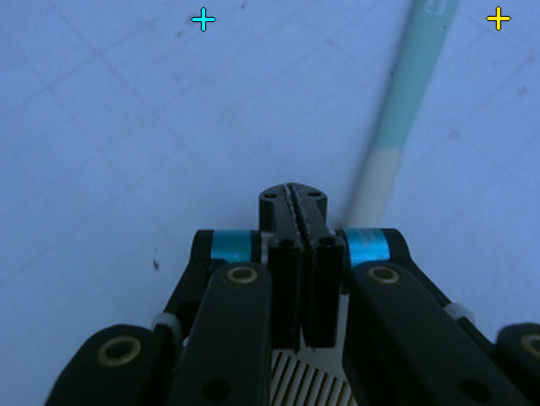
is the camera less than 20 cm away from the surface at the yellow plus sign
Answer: Yes
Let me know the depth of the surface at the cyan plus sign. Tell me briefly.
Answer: The depth is 15.0 cm.
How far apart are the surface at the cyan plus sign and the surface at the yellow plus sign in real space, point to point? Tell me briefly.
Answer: 11.8 cm or so.
